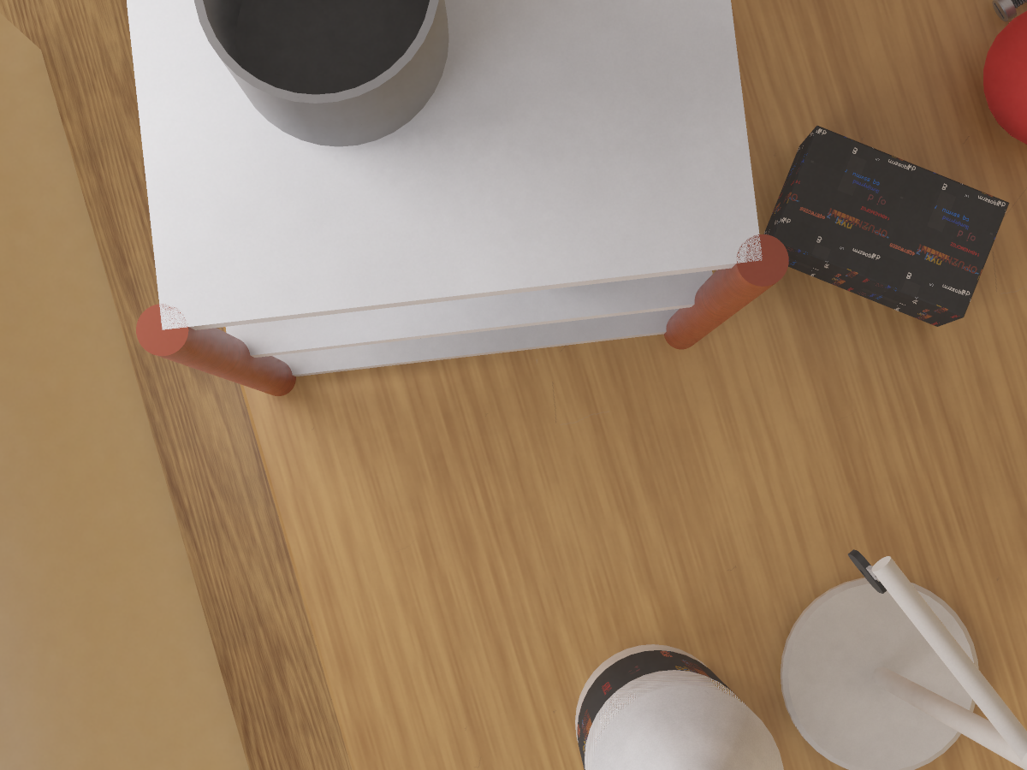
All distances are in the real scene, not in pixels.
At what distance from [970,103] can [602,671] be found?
0.387 meters

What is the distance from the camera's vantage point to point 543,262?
30.79 inches

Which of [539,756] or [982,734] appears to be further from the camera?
[539,756]

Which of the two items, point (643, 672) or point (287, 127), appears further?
point (643, 672)

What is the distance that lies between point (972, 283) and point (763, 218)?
0.132 m

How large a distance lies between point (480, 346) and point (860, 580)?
250 millimetres

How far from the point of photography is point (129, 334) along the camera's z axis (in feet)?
6.732

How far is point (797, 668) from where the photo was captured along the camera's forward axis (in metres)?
1.142

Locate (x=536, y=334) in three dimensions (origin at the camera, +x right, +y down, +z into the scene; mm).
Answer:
(13, -28, 1147)

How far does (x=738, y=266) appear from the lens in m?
0.782

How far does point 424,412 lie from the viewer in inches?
45.77

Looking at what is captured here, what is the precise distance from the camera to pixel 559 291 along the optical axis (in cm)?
96.5

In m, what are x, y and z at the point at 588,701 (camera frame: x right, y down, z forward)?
(0.040, 0.167, 1.081)

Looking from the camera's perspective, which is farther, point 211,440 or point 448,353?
point 211,440

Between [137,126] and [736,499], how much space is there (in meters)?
1.084

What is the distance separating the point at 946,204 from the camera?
1097 millimetres

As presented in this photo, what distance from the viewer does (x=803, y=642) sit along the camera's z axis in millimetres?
1143
